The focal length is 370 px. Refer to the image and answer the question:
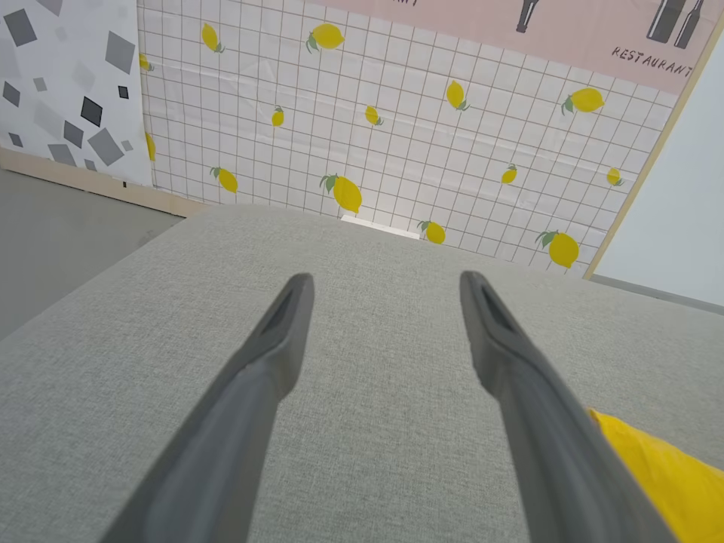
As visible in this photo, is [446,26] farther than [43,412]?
Yes

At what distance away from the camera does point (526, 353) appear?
0.074 m

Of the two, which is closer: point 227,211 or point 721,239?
point 227,211

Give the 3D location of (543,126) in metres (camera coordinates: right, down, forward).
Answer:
(0.412, -0.331, 0.803)

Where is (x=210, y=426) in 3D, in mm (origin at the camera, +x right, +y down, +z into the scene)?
(-26, 26, 63)

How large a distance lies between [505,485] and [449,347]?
0.351ft

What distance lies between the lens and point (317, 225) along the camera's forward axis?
0.456 m

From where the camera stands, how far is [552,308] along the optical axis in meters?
0.374

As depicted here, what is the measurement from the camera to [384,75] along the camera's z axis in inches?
31.68

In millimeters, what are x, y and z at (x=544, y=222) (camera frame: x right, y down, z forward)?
(466, -125, 913)

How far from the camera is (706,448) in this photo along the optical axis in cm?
25.0

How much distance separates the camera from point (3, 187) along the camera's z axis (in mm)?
1071

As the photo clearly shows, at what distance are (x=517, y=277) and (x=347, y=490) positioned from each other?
0.322 metres

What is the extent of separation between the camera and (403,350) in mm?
286

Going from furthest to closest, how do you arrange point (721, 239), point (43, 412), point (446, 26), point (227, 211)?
point (721, 239), point (446, 26), point (227, 211), point (43, 412)

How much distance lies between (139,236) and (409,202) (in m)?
0.720

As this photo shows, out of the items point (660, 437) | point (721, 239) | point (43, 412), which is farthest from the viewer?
point (721, 239)

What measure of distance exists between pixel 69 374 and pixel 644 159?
1.060m

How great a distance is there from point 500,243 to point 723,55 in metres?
0.663

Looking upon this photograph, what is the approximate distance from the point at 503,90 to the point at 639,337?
633 mm

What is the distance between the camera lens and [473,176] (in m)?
0.887

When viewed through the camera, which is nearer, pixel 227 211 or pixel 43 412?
pixel 43 412

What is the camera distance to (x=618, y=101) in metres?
0.752
